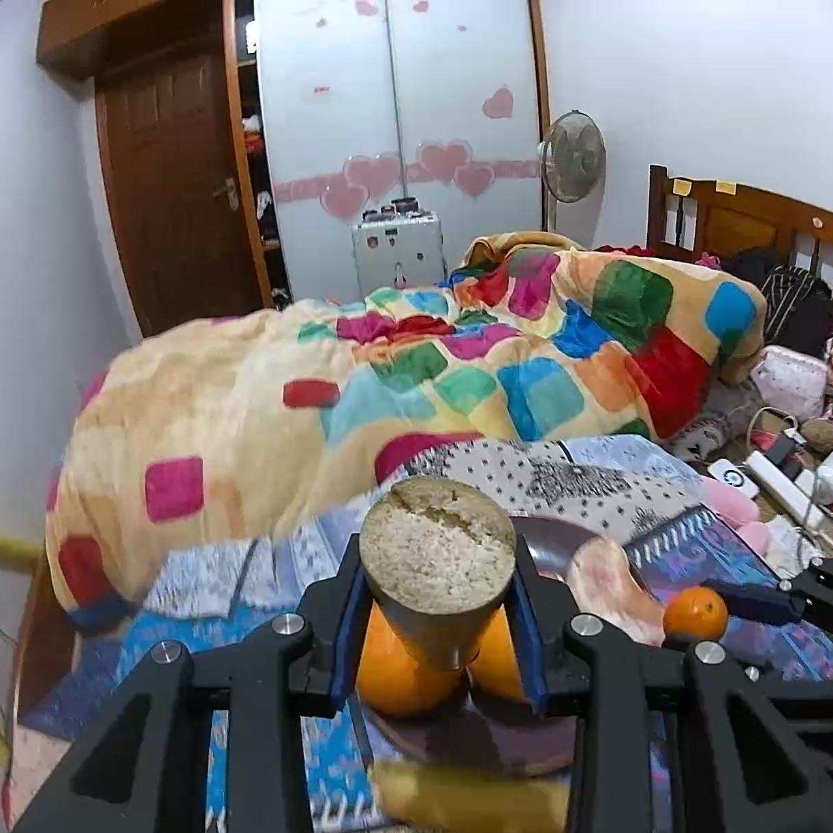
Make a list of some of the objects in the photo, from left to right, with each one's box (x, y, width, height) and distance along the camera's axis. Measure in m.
colorful patchwork blanket: [46, 234, 720, 395]; 0.508 m
brown wooden door: [97, 46, 165, 288]; 1.646 m
white suitcase: [353, 198, 94, 100]; 1.524 m
orange fruit: [356, 603, 106, 114]; 0.185 m
dark round plate: [366, 516, 233, 259]; 0.195 m
orange fruit: [468, 606, 58, 96]; 0.185 m
electric fan: [539, 110, 67, 120]; 1.357 m
orange fruit: [663, 586, 66, 55]; 0.151 m

